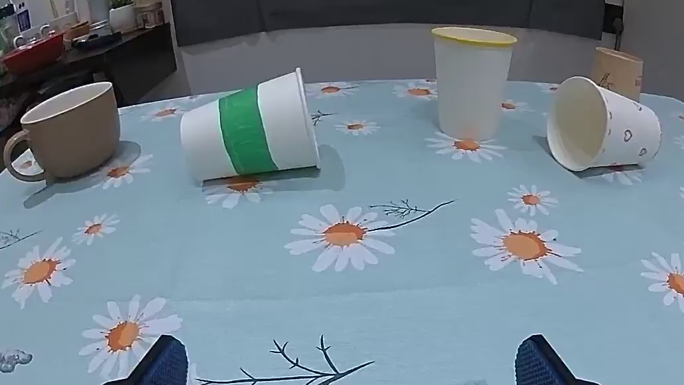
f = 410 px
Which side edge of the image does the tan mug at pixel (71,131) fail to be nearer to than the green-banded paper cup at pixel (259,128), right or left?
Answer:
right
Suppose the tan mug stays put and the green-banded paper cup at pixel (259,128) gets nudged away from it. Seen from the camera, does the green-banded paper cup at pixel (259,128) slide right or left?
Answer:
right
